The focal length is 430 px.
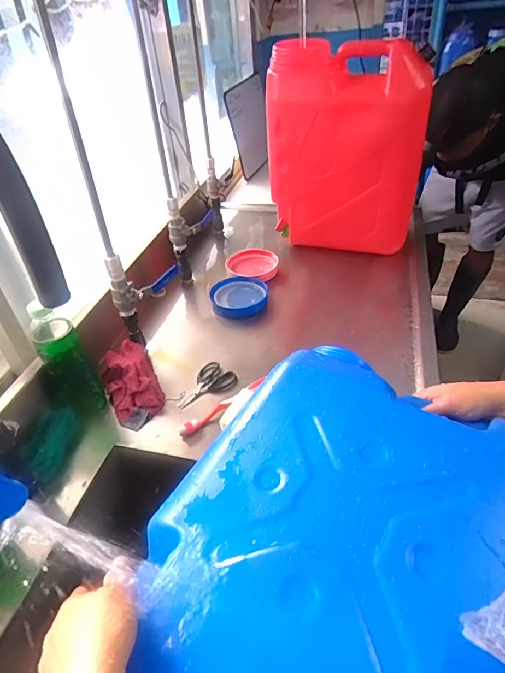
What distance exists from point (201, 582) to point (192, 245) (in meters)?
1.087

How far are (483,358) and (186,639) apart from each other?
189.3 cm

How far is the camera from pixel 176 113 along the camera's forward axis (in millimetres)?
1072

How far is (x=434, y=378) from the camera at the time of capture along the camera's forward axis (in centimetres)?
70.5

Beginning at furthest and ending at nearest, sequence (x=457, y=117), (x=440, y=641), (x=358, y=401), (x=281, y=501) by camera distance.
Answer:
(x=457, y=117) → (x=358, y=401) → (x=281, y=501) → (x=440, y=641)

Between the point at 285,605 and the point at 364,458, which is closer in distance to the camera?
the point at 285,605

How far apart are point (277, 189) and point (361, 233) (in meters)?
0.217

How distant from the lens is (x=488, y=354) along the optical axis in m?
1.873

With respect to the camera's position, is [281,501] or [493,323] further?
[493,323]

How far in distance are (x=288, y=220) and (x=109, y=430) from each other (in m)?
0.628

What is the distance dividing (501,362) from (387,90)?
147.4cm

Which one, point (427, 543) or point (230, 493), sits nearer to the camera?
point (427, 543)

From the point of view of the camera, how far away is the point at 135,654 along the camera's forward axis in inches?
12.24

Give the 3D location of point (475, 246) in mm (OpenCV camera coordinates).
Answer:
(873, -353, 1680)

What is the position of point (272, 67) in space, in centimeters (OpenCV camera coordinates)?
(4.1, -53.2, 84.7)

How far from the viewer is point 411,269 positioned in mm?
953

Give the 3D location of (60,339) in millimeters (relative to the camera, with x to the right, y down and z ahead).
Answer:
(-276, 4, 616)

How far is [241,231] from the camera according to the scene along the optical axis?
1.265 metres

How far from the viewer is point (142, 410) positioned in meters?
0.686

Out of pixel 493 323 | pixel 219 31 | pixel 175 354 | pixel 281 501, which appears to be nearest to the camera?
pixel 281 501

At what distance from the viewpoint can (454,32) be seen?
2.157 m

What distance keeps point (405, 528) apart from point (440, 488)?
0.051m

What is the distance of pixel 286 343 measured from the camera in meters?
0.816
